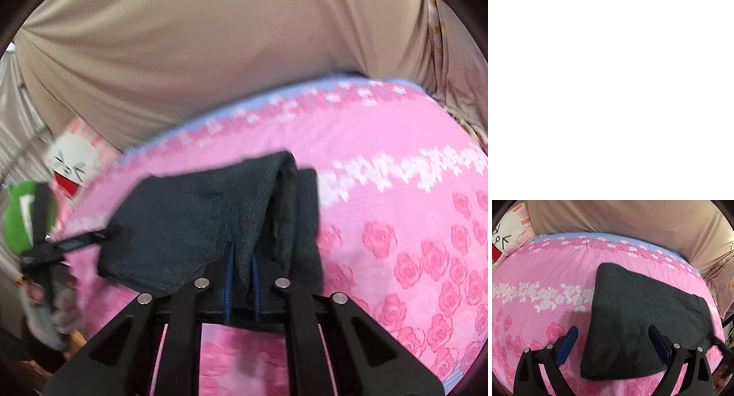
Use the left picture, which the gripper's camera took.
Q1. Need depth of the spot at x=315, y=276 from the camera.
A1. 126 millimeters

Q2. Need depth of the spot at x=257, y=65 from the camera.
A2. 386 millimeters

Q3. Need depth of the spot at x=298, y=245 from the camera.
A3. 144 millimeters

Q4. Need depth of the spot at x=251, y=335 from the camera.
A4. 123 millimeters

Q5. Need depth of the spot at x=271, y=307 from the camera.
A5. 65 millimeters

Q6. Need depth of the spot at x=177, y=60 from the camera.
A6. 363 millimeters

